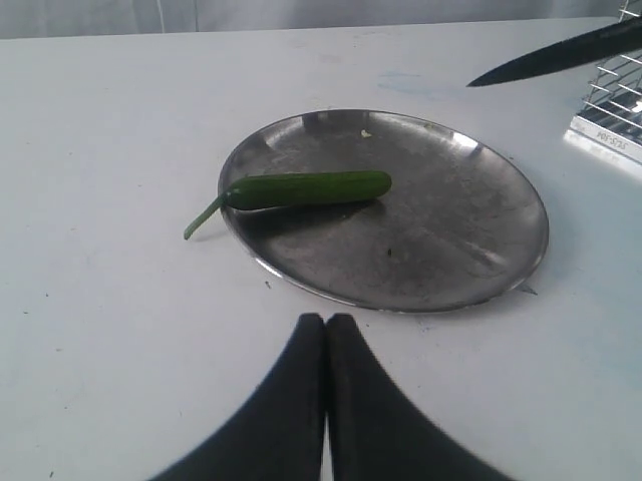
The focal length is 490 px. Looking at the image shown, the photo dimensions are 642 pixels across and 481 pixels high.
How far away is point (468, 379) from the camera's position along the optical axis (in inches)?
10.41

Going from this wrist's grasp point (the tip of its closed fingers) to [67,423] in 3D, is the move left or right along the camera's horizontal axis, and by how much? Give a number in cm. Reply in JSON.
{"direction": "left", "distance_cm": 11.7}

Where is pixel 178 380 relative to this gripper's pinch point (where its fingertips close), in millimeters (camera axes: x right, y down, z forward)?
(-73, 50, 131)

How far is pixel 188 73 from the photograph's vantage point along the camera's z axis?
1.891 ft

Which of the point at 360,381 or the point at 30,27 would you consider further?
the point at 30,27

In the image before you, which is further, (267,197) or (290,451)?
(267,197)

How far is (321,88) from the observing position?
1.881 feet

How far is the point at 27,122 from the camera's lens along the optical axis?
1.477 ft

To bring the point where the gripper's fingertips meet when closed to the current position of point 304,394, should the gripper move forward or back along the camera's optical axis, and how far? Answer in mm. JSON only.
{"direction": "back", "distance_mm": 38}

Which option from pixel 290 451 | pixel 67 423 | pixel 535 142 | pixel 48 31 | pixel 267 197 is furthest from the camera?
pixel 48 31

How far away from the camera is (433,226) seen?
0.36 meters

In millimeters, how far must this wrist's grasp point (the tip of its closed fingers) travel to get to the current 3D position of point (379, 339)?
168

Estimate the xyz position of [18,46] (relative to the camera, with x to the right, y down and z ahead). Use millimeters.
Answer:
(-361, -206, 598)

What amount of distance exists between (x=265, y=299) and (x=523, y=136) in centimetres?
34.8

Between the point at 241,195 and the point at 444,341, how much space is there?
0.16 meters

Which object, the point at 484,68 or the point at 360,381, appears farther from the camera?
the point at 484,68

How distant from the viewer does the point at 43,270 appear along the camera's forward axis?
304mm

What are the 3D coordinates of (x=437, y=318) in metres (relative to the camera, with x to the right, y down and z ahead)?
(0.071, 0.060, 0.297)

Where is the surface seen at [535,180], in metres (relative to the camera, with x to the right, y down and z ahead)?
(0.191, -0.033, 0.440)

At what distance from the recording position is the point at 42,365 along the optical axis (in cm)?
25.2

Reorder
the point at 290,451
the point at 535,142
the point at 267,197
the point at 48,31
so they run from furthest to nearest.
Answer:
the point at 48,31, the point at 535,142, the point at 267,197, the point at 290,451

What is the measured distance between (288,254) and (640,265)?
9.85 inches

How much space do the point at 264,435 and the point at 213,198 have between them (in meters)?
0.32

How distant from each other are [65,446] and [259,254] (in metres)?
0.14

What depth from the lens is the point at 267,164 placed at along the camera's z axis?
0.40 meters

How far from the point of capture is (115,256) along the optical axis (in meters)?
0.32

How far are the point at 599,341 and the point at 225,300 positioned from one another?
222 mm
